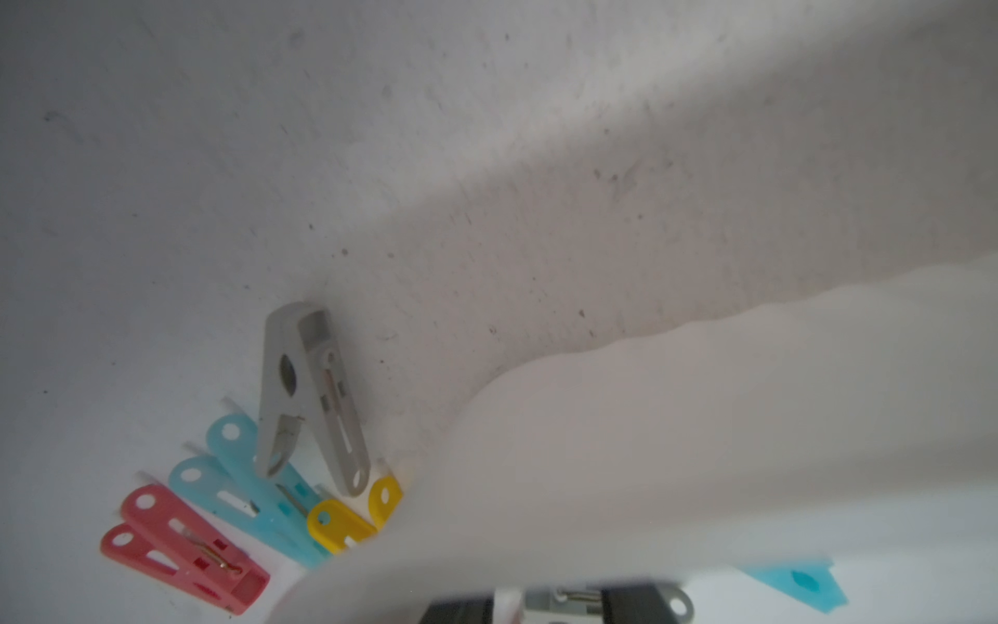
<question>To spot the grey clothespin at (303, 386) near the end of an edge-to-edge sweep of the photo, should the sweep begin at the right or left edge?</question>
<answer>right</answer>
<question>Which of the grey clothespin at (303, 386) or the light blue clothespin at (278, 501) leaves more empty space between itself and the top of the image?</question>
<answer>the light blue clothespin</answer>
